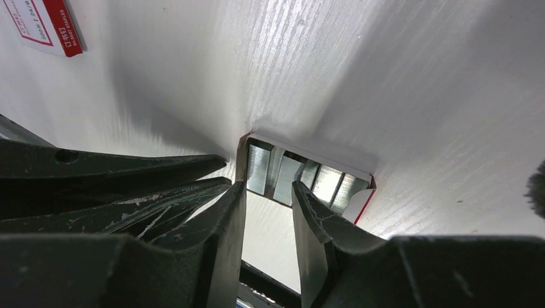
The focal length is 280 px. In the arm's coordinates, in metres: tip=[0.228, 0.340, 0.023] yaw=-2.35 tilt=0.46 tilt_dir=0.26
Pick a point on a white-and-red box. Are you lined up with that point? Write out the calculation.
White-and-red box: at (40, 16)
Where the gripper would land: (276, 173)
Gap right in the picture: about -0.132 m
Gap up in the picture: about 0.074 m
Picture right, in the arm's axes = (cos(yaw), sin(yaw)) = (cos(-2.35), sin(-2.35)) = (-0.703, -0.711)
Picture up, in the arm's axes = (-sin(yaw), cos(yaw)) = (0.711, -0.703)
Move = gap right * picture right + gap up * picture up = -0.132 * (-0.703, -0.711) + 0.074 * (0.711, -0.703) = (0.145, 0.042) m
Goal = tip + move = (0.228, 0.340) + (0.145, 0.042) = (0.373, 0.382) m
Distance to move = sqrt(0.145^2 + 0.042^2) = 0.151 m
Lined up (within 0.02 m)? 0.151 >= 0.02, so no
